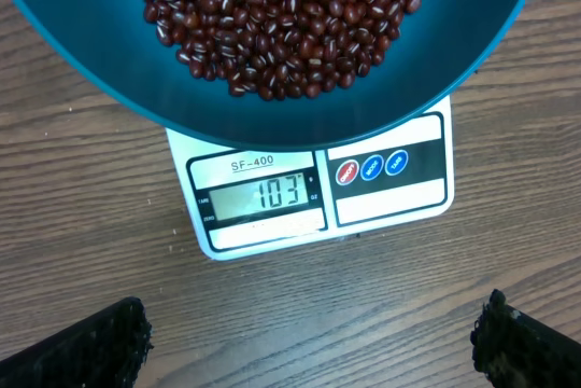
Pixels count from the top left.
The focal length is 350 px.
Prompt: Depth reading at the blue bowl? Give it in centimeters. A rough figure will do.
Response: around 12 centimeters

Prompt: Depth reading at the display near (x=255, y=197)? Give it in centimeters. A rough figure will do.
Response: around 19 centimeters

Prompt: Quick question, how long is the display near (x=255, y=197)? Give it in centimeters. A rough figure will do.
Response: around 5 centimeters

